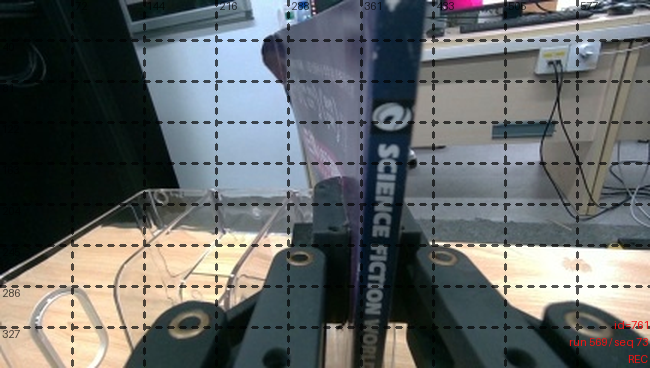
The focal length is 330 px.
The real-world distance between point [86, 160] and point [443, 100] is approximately 149 cm.
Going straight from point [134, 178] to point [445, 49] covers 138 cm.
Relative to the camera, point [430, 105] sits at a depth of 133 cm.
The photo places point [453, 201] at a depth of 159 cm.
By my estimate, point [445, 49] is 120 cm from the camera.
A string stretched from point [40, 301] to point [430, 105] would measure 132 cm.
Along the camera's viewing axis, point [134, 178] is 146 cm out.
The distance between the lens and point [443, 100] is 130 cm.
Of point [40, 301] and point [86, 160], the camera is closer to point [40, 301].
